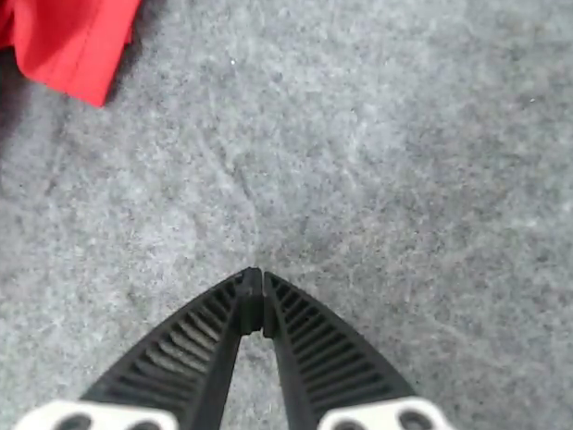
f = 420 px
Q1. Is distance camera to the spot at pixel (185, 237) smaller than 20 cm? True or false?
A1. True

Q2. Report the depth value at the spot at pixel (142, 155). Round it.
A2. Approx. 15 cm

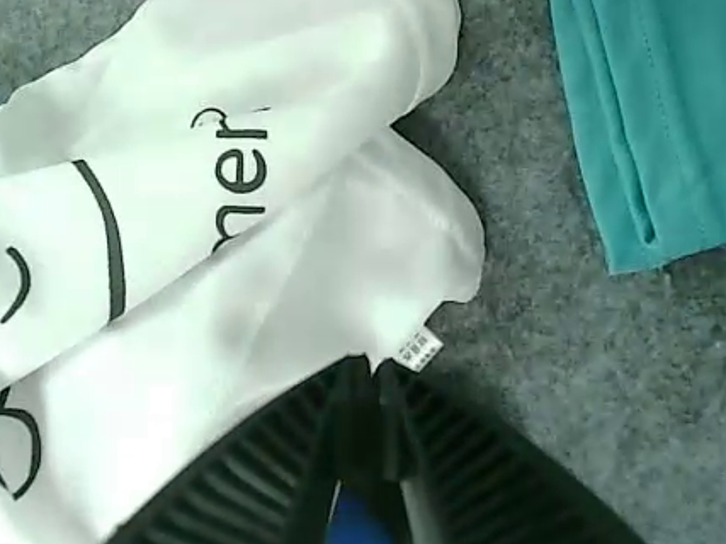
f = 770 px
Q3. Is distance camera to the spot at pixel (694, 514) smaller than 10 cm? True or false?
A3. False

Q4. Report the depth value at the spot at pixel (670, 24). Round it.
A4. Approx. 19 cm

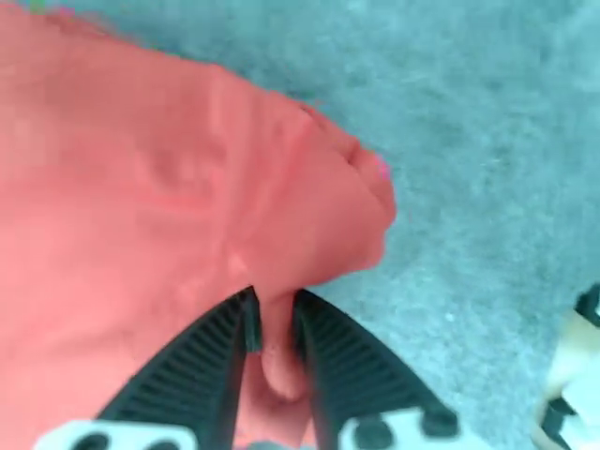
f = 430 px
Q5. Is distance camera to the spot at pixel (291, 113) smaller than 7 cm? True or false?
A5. False

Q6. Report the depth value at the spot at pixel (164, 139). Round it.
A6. Approx. 13 cm

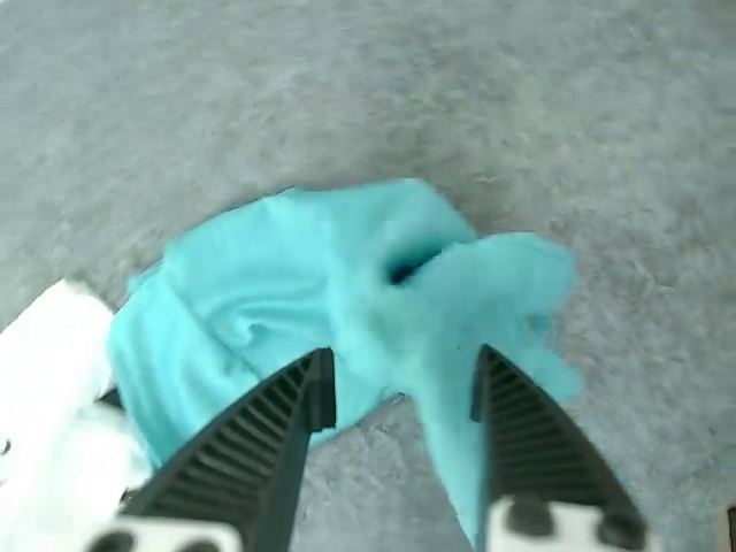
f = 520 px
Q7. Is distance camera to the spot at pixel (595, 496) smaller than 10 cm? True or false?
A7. True

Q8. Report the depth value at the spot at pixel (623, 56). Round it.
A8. Approx. 28 cm

